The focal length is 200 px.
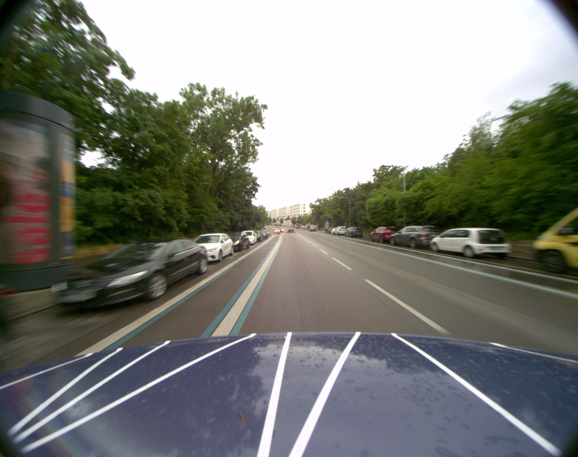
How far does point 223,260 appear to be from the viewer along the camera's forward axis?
11.6m

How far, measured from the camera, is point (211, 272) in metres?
8.35

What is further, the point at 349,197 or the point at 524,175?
the point at 349,197

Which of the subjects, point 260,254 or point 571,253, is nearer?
point 571,253

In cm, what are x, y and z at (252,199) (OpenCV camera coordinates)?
(-875, -721, 4652)

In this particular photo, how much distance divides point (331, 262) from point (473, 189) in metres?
10.8

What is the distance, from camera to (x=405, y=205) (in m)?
19.0

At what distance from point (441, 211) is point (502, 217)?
5.43m

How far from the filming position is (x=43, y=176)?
5.14 meters

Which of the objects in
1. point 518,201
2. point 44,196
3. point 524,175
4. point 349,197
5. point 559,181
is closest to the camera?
point 44,196

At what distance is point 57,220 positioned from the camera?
5.42 metres

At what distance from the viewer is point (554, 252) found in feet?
21.2

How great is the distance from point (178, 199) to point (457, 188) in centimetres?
2113

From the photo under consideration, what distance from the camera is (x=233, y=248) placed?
13112mm

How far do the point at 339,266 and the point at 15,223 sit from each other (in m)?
9.47

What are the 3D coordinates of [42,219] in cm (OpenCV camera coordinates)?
(-628, -28, 514)

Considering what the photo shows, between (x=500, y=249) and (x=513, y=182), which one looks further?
(x=513, y=182)

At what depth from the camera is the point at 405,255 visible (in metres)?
11.6

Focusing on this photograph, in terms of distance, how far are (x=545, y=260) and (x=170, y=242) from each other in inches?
874

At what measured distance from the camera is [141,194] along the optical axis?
41.8 feet

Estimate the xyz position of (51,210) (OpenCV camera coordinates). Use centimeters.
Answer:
(-620, -51, 527)

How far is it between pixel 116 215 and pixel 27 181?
1090 centimetres

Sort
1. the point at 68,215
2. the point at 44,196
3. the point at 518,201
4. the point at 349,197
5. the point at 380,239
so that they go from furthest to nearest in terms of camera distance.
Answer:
the point at 349,197 > the point at 380,239 > the point at 518,201 > the point at 68,215 > the point at 44,196
